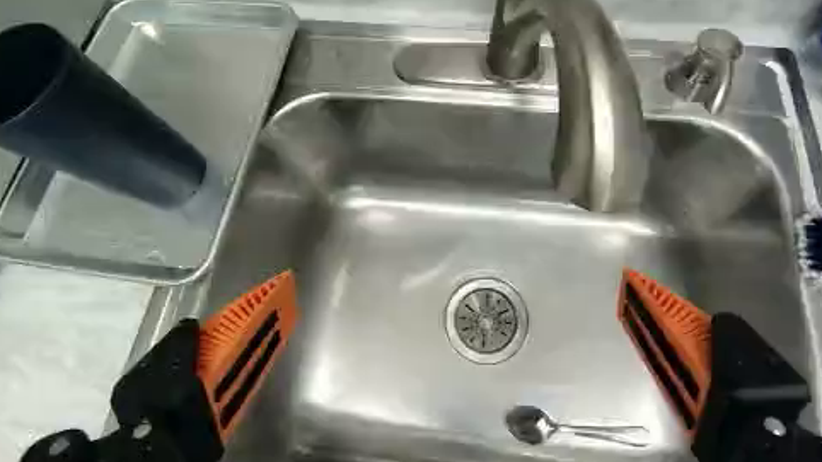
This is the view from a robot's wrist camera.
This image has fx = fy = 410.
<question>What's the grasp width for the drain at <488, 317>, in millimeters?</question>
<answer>113 millimeters</answer>
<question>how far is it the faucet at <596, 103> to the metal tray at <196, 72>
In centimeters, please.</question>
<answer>46.6 centimeters</answer>
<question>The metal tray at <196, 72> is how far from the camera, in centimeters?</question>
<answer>47.4 centimeters</answer>
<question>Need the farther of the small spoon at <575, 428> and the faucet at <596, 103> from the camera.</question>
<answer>The small spoon</answer>
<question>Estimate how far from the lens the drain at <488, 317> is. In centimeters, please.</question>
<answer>56.9 centimeters</answer>
